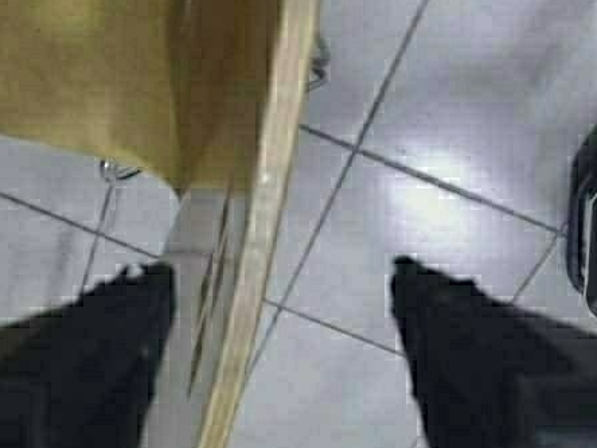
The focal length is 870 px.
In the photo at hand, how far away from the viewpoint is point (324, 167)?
1071 millimetres

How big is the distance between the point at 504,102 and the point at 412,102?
0.338ft

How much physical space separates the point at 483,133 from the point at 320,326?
38.2 cm

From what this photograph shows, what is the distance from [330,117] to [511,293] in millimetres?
330

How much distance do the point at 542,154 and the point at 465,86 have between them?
4.75 inches

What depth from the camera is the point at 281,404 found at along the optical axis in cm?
133.6

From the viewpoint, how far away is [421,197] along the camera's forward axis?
3.511ft

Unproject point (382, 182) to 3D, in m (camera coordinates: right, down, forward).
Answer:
(0.102, -0.051, 1.066)

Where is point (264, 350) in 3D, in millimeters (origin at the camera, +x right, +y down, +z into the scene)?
(-50, 186, 1289)

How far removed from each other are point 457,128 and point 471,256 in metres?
0.184

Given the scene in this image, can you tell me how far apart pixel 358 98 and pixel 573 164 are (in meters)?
0.261

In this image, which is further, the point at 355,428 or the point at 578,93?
the point at 355,428

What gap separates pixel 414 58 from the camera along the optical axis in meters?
0.965

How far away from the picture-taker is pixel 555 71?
3.078ft

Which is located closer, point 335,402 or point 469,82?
point 469,82

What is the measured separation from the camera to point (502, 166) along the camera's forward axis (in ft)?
3.335

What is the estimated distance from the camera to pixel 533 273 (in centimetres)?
109.1

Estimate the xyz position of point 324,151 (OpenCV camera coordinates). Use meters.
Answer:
(0.032, -0.087, 1.056)

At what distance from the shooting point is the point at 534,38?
923 mm

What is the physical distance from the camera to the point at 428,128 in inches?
39.77
